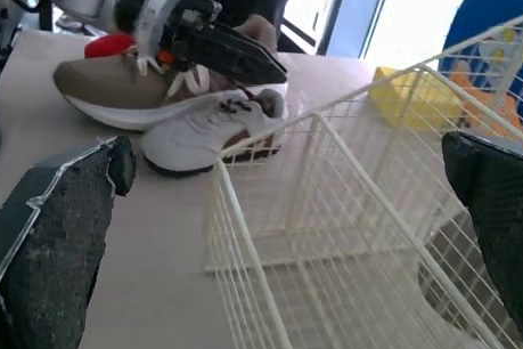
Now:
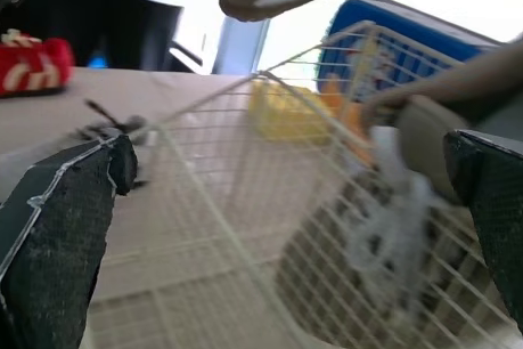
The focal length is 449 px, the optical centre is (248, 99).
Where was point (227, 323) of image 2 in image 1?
[371, 302]
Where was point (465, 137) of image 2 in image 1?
on the gripper
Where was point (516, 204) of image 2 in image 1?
on the gripper
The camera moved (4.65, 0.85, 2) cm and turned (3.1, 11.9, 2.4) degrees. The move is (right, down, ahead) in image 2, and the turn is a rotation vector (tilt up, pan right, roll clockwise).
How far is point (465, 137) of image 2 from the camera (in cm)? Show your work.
In image 1: it moves with the camera, so can't triangulate
Depth by eye ≈ 9.7 cm
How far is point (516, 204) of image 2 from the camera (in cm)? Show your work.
In image 1: it moves with the camera, so can't triangulate
Depth by eye ≈ 7.8 cm
